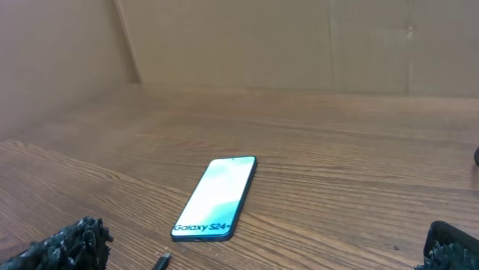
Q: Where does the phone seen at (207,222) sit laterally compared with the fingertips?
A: left 7.4 cm
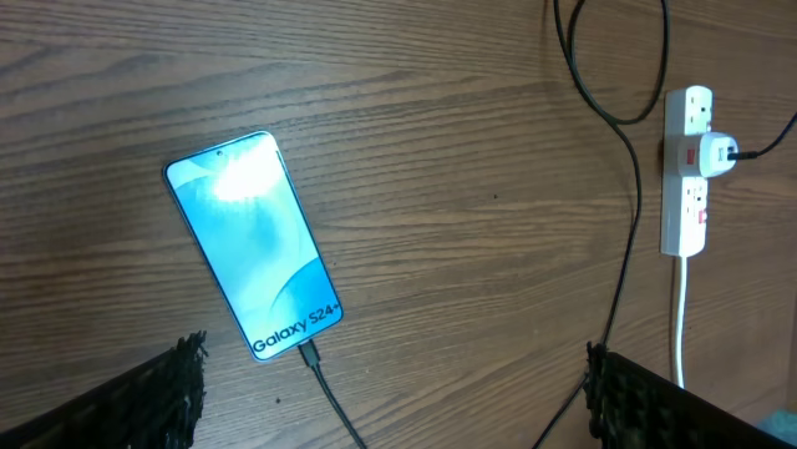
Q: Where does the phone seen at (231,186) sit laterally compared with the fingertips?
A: left 11.6 cm
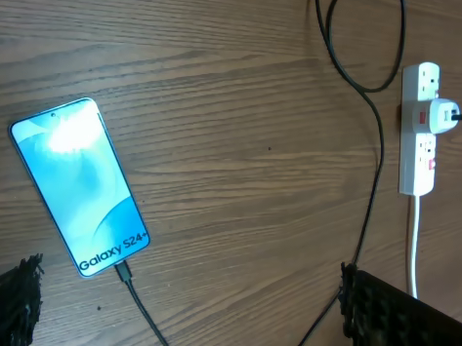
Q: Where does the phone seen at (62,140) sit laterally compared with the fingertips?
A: left 11.6 cm
